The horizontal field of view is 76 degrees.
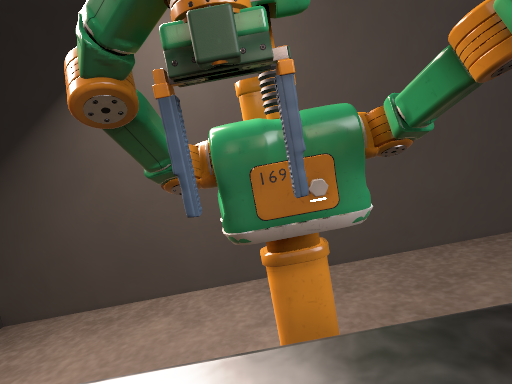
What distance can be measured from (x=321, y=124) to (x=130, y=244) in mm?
2576

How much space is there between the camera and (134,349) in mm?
2048

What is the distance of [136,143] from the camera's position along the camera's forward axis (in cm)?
43.1

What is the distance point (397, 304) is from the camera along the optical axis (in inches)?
78.71

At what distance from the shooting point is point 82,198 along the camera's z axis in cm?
269.4

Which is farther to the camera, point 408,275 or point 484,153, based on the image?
point 484,153

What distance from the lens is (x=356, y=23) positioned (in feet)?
8.466

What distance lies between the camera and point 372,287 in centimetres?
227.6

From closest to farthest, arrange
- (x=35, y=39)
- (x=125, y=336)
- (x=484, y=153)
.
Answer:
(x=125, y=336) → (x=35, y=39) → (x=484, y=153)

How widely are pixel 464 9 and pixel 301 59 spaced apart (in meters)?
1.340

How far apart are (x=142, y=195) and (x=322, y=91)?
1.693 meters

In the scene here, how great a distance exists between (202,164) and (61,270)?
2.791 m

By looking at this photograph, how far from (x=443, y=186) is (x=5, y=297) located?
381.0cm

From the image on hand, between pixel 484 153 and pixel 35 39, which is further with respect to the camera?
pixel 484 153

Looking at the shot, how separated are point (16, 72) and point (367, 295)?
10.193 feet

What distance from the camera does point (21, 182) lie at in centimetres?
266.9

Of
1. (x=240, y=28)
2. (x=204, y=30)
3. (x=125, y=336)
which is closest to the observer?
(x=204, y=30)

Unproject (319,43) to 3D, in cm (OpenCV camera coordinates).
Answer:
(50.2, -117.4, 259.2)

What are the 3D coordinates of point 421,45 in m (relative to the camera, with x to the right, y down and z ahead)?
(1.318, -1.166, 2.610)

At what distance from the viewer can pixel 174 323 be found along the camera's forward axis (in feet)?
7.518

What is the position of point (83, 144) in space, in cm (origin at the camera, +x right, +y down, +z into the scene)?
(-139.2, -38.3, 264.4)

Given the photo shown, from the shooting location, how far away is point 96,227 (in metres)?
2.724

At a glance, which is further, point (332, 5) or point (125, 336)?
point (332, 5)
